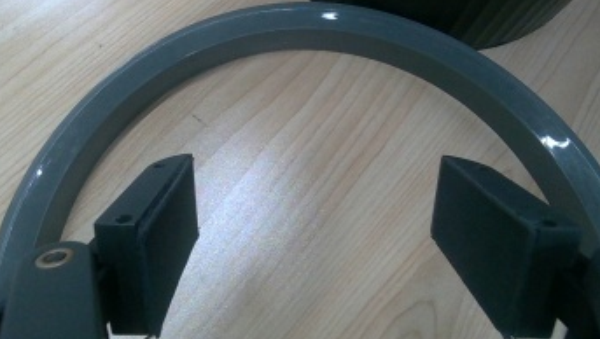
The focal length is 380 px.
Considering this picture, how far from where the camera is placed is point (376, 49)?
20.2 cm

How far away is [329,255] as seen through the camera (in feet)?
0.550

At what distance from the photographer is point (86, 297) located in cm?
5.9

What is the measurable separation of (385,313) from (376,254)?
0.025 m

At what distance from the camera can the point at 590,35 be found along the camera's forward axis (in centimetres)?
22.4

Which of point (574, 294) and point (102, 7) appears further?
point (102, 7)

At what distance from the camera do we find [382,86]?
0.203m

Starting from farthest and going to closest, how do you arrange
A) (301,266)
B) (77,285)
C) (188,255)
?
(301,266) → (188,255) → (77,285)

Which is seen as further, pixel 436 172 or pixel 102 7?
pixel 102 7

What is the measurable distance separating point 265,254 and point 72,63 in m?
0.145

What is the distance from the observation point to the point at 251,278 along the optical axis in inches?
6.37

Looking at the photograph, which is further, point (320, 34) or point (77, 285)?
point (320, 34)

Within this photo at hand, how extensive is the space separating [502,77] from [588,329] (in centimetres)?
14.9

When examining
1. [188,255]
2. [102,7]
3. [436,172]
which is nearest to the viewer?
[188,255]

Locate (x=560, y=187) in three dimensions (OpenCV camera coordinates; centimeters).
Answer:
(11.8, 0.8, 17.6)

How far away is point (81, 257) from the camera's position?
69mm

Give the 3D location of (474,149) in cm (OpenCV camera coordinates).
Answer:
(8.6, -1.0, 19.2)

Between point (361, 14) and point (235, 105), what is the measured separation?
8.0 centimetres

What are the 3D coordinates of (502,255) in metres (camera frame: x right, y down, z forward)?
(0.041, 0.018, 0.079)

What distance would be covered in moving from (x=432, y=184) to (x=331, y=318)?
0.257 feet

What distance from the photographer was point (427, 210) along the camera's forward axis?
17.8 cm

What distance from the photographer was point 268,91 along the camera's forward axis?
0.197 m
